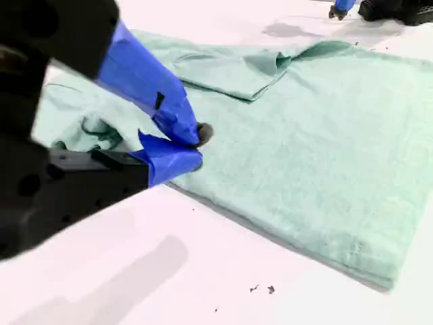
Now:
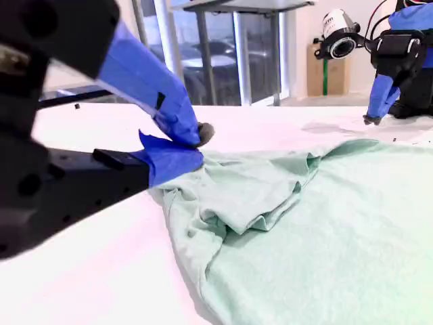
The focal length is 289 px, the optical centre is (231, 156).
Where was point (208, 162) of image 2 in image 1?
[182, 54]
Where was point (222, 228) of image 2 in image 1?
hidden
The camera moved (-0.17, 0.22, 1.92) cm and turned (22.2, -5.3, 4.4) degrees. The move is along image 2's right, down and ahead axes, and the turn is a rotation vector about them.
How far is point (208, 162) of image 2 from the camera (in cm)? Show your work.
Same point in image 1: (182, 54)
Lens distortion: too large to triangulate
Estimated depth ≈ 22.6 cm
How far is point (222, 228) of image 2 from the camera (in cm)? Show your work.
Same point in image 1: hidden, so can't triangulate
Estimated depth ≈ 15.3 cm
